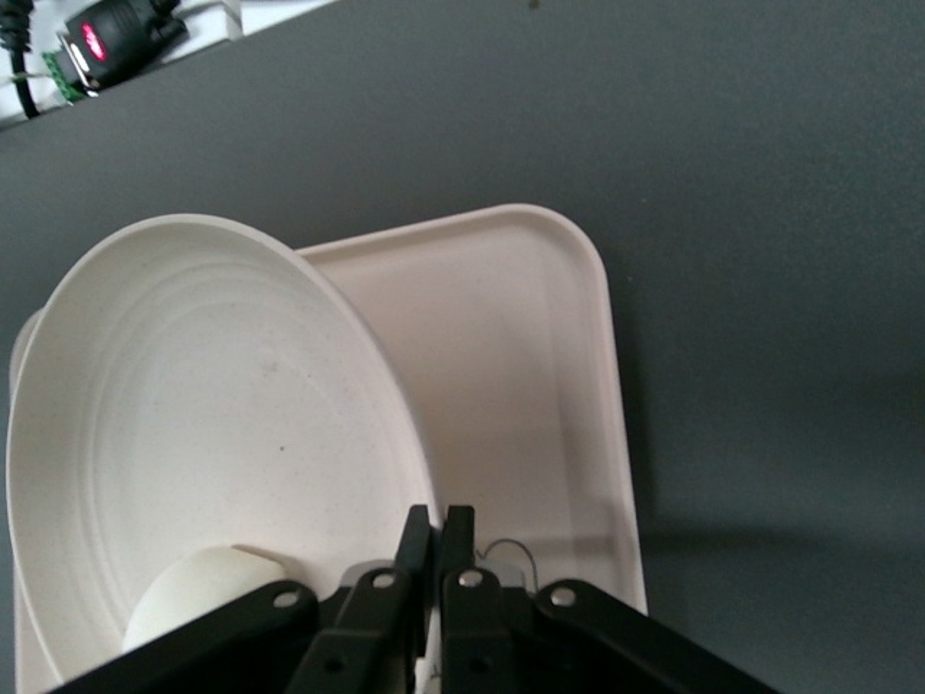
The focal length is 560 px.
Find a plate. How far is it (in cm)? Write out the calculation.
Position in the image: (207, 401)
Opposite edges: (128, 228), (231, 544)
Apparent size = sqrt((231 - 128)^2 + (544 - 228)^2) = 332 px
True size ≈ 10.8 cm
Distance = focal length * true size / apparent size = 560 * 10.8 / 332 = 18.2 cm
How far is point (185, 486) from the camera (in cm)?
19.6
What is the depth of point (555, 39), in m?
0.216
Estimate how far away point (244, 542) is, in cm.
19.0
